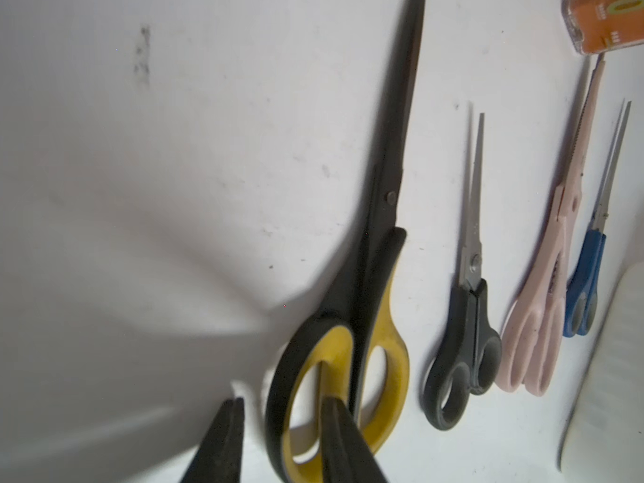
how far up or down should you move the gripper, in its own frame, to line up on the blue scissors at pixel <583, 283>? 5.3 centimetres down.
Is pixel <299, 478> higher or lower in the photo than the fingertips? Lower.
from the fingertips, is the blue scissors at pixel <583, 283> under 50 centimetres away Yes.
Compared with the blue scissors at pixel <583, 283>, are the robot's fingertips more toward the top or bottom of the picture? Bottom.
